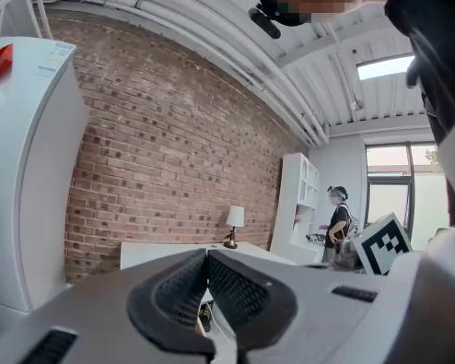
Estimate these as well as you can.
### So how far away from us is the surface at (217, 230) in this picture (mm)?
I'd estimate 1281 millimeters.

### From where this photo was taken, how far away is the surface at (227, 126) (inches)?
Somewhere near 52.9 inches.

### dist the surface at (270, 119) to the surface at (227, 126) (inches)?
Around 35.5 inches, point to point.

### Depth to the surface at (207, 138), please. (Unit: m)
It's roughly 1.192 meters from the lens.

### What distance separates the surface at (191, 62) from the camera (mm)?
About 1065 millimeters.

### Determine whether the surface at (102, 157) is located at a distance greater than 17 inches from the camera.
Yes.

